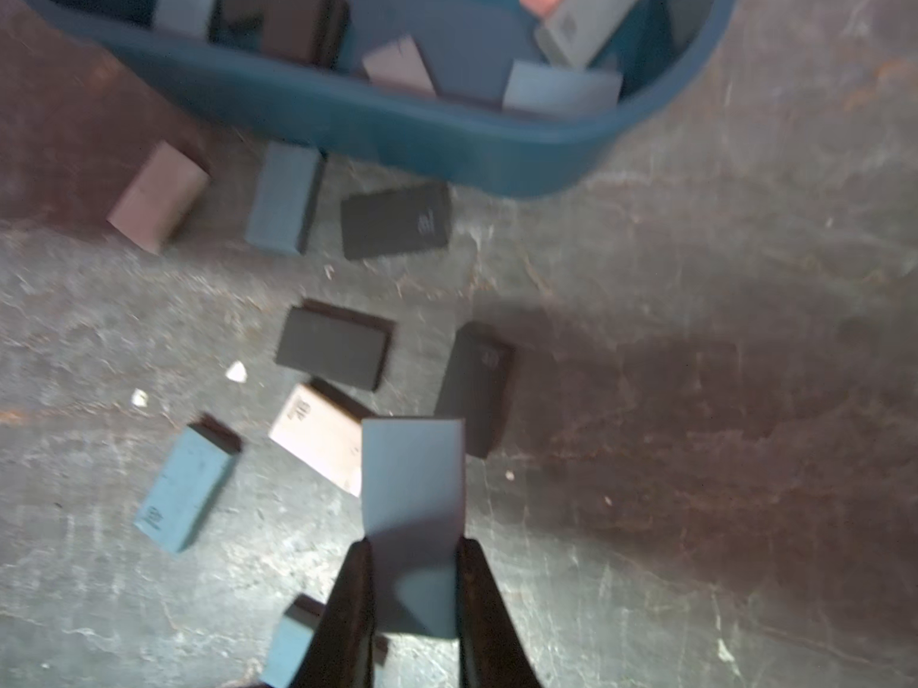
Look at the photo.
Toward the slate-grey eraser at pixel column 197, row 470, does the salmon eraser at pixel column 157, row 200 need to move up or down in the image? Answer in JSON. Answer: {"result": "down"}
At a 60 millimetres opening, is the salmon eraser at pixel column 157, row 200 too wide for the gripper fingers? Answer in JSON. Answer: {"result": false}
which way would the slate-grey eraser at pixel column 197, row 470 have to go, left or right, to be in the middle of the frame horizontally? Answer in JSON. Answer: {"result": "right"}
